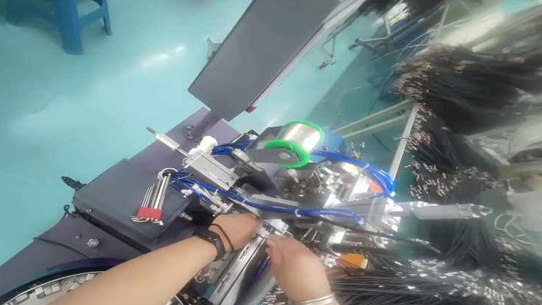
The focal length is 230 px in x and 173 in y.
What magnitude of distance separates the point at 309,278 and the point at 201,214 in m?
0.32

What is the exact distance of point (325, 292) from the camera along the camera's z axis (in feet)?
1.00

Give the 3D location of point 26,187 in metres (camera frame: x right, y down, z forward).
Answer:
(-1.090, 0.195, 0.789)

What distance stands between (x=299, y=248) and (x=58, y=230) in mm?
560

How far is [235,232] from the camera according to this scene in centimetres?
36.2

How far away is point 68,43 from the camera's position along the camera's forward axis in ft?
3.53

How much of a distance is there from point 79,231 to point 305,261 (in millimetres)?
529

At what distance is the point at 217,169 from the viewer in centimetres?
44.4

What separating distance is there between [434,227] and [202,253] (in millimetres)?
813

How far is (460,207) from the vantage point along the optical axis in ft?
0.98

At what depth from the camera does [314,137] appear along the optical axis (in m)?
0.36

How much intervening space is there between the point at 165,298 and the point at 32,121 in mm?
1294

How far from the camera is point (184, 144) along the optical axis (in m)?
0.61

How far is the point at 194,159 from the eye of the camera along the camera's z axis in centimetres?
42.1

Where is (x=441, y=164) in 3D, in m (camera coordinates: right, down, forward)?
(0.637, 0.073, 1.123)

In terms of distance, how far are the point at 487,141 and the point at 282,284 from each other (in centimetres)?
172.5

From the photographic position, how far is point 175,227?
460 millimetres

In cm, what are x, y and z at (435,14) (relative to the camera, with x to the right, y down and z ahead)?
(137.4, -160.0, 278.3)
